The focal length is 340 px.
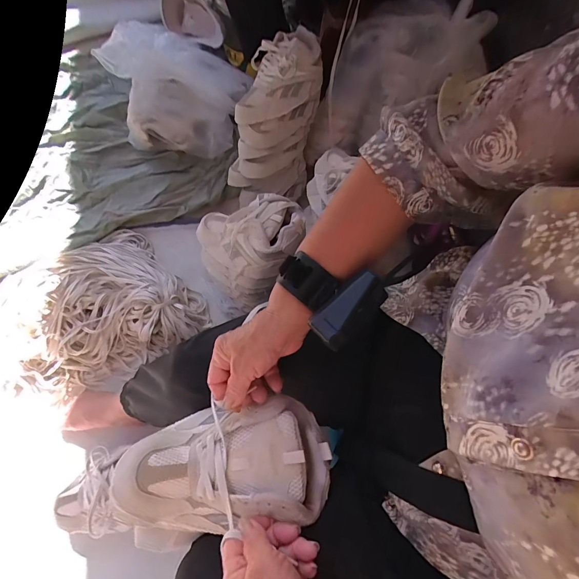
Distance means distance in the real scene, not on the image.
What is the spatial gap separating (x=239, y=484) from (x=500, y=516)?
232mm

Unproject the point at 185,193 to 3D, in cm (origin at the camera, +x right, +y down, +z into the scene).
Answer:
(-27.9, -25.8, 91.2)

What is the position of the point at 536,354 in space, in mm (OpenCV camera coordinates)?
(132, 35, 181)

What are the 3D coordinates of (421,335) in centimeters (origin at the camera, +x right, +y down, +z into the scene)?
(11.5, 4.0, 29.7)

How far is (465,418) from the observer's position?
0.654 ft

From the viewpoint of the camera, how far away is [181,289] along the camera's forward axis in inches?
33.11

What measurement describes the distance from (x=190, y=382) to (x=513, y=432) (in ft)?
1.084

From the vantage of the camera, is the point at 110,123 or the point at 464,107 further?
the point at 110,123

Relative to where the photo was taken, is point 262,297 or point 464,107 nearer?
point 464,107

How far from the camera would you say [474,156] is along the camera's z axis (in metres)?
0.231

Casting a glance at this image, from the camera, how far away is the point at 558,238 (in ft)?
0.608

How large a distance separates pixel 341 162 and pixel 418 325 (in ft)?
1.295

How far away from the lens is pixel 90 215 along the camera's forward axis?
35.66 inches

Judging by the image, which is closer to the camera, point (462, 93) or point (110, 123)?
point (462, 93)

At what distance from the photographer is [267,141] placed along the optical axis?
762 mm

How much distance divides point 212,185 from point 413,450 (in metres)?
0.808

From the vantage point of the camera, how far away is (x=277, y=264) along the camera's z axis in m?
0.543

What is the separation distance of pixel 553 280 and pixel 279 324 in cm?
20.0

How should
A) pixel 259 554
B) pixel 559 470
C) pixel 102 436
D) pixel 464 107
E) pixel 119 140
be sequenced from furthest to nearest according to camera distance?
pixel 119 140 → pixel 102 436 → pixel 259 554 → pixel 464 107 → pixel 559 470

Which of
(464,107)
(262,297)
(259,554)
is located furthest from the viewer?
(262,297)

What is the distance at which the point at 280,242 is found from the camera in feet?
1.748

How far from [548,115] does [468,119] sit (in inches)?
2.13

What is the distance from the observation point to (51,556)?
0.657 metres
